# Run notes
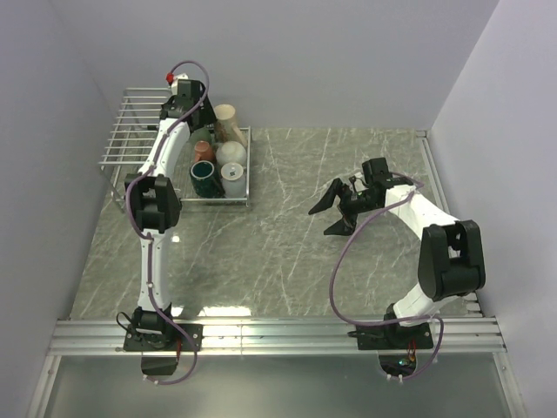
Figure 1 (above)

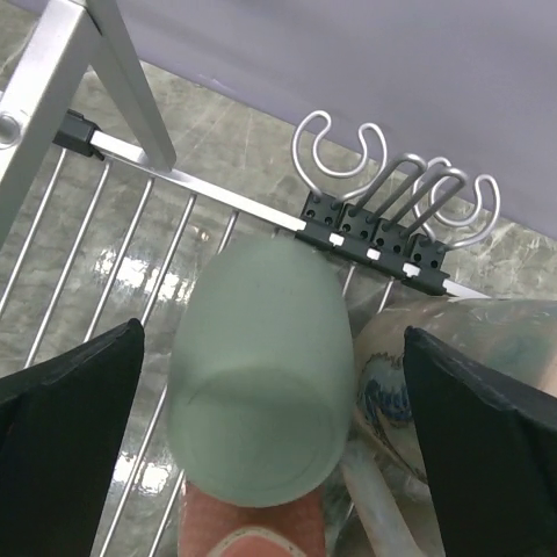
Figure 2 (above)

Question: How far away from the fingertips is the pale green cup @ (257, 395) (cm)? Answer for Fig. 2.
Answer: 2.3 cm

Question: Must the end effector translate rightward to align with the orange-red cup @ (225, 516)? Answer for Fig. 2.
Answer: No

